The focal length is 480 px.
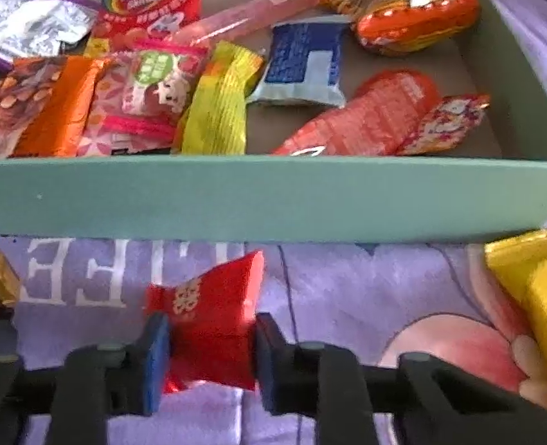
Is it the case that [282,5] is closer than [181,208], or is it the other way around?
[181,208]

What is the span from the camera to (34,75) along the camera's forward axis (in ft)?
0.798

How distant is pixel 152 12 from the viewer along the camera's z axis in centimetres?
29.6

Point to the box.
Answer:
[192, 196]

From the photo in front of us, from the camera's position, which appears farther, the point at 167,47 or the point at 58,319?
the point at 167,47

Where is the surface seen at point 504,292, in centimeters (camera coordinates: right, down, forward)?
(10.8, 3.2, 20.1)

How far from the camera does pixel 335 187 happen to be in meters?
0.184

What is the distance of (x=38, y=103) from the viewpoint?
0.224 m

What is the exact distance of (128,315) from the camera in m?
0.198

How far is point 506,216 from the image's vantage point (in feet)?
0.651

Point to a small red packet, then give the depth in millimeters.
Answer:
(211, 318), 136 millimeters

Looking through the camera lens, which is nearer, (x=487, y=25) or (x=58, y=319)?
(x=58, y=319)

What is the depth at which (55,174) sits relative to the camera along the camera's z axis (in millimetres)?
178

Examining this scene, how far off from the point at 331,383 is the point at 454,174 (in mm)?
122

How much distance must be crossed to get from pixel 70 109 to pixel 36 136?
2.7 centimetres

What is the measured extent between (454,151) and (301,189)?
4.31 inches

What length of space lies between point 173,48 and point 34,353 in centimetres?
18.1

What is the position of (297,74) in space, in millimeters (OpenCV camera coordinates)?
(14, -81, 254)

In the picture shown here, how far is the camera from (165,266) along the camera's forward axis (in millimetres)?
213
